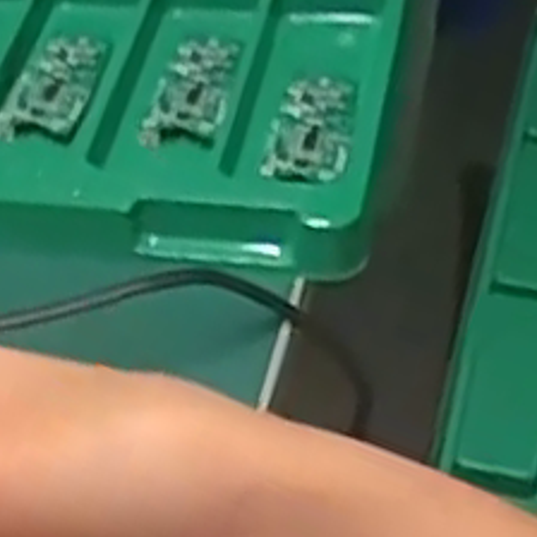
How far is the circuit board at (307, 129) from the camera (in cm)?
42.9
